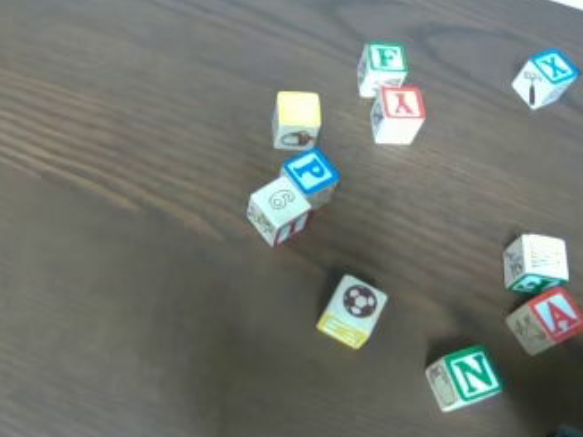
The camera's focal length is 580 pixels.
Prompt: Sweeping across the image from its left edge, which of the plain-sided block at (358, 301) or the pale block at (549, 74) would the gripper draw level with first?
Response: the plain-sided block

Prompt: If the pale block at (549, 74) were in the middle of the frame, which direction, left or right, would the camera turn to put the plain-sided block at (358, 301) there instead?
Response: left

Prompt: With a gradient filter shading the lower part of the frame, which of the plain-sided block at (358, 301) or the pale block at (549, 74) receives heavier shading?
Response: the plain-sided block

